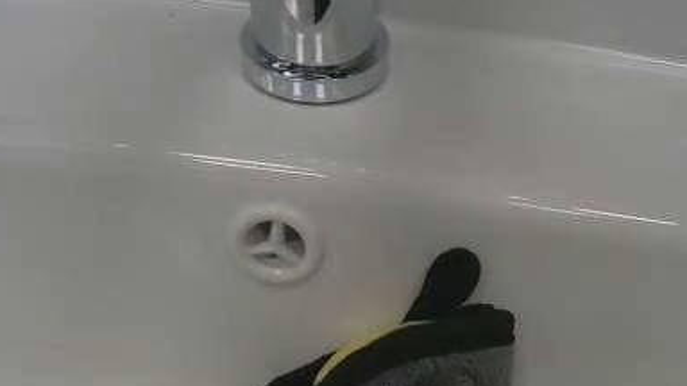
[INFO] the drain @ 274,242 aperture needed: 29mm
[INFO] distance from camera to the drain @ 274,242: 214mm
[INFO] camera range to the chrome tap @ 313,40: 219mm
